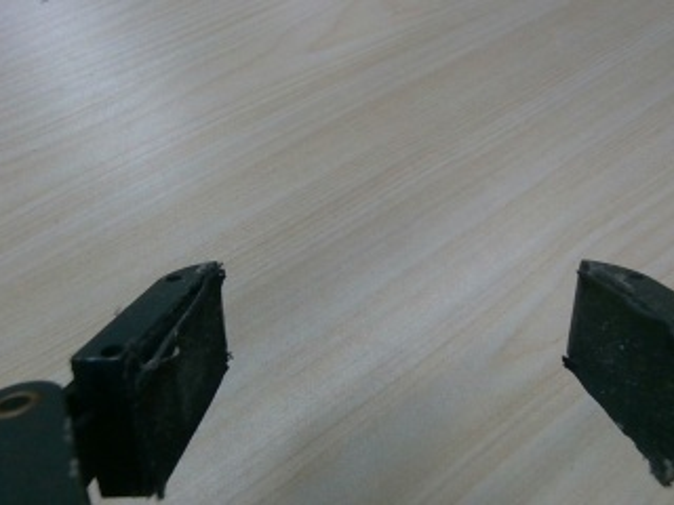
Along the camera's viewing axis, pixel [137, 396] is 6.7 cm out.
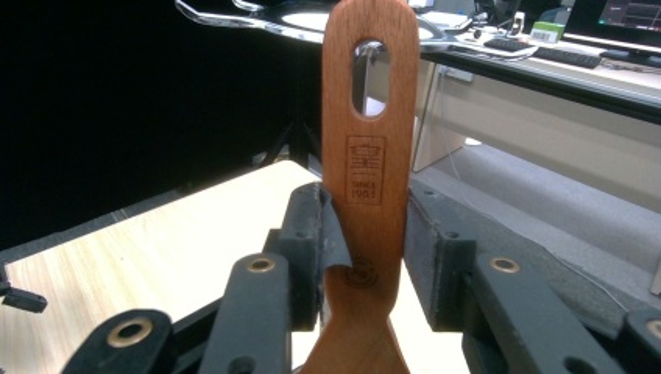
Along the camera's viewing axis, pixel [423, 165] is 183.4 cm out.
